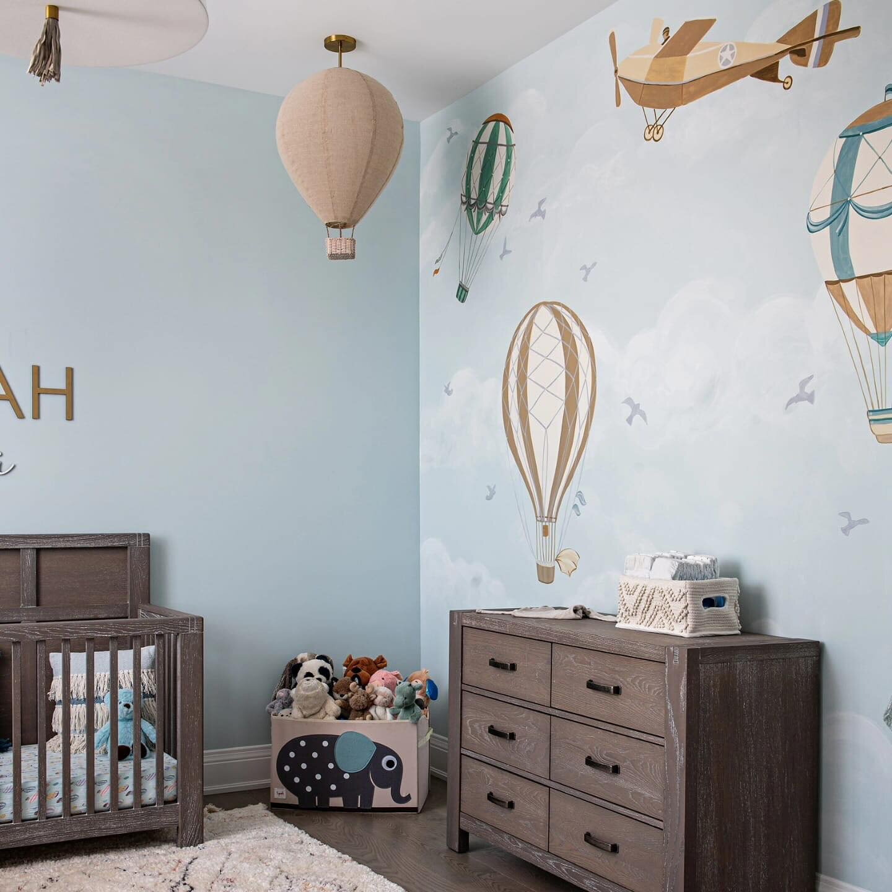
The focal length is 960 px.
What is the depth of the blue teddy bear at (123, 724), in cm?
272.7
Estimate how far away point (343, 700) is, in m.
3.180
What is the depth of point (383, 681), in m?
3.184
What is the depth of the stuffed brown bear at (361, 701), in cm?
309.8
